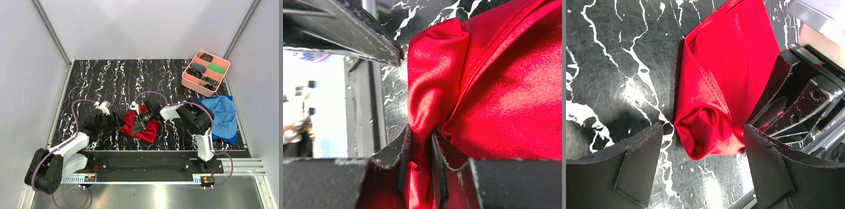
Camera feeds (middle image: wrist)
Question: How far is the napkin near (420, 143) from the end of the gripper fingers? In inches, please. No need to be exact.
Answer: 1 inch

